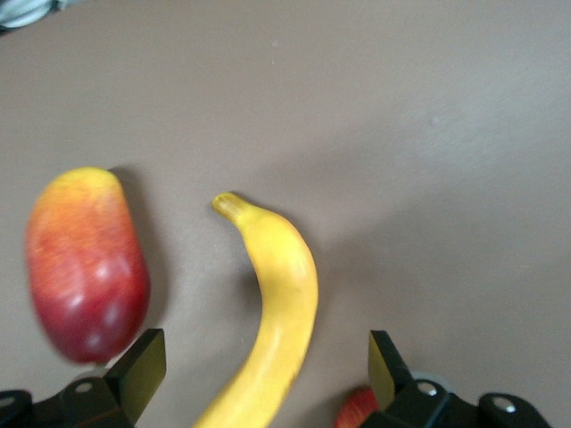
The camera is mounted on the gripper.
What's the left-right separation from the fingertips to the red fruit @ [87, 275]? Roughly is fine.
10 cm left.
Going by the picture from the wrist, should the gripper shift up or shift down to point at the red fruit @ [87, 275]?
Needs to go up.
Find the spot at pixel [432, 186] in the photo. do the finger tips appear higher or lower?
The finger tips are lower in the photo.
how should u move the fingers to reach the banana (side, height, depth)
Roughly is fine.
I'd say 1 cm left, 5 cm down and 4 cm forward.
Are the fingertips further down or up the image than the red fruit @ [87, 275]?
In the image, the fingertips appear further down.
